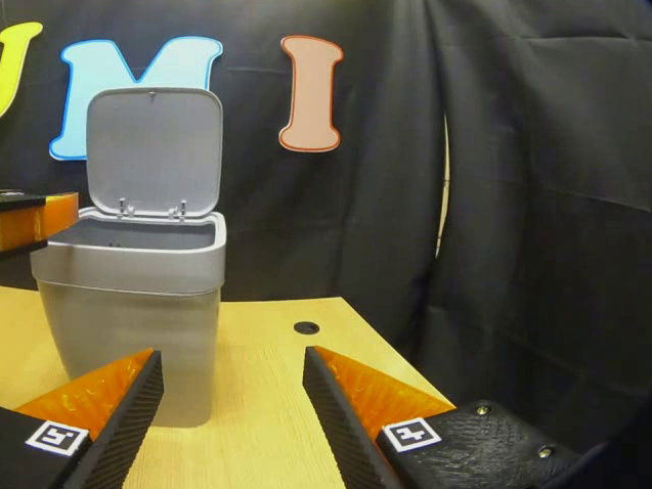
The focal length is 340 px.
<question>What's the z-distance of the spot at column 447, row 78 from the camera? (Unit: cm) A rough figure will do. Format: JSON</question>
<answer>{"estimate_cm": 72}</answer>
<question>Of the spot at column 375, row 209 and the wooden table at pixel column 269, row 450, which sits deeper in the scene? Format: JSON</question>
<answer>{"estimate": "spot at column 375, row 209"}</answer>
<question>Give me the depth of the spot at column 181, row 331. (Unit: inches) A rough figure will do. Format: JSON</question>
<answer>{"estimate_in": 11}</answer>
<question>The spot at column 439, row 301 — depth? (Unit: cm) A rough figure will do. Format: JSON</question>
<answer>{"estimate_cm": 86}</answer>
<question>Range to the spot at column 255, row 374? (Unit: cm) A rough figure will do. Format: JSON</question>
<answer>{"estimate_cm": 47}</answer>
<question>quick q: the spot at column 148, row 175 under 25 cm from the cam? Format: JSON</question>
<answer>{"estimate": false}</answer>
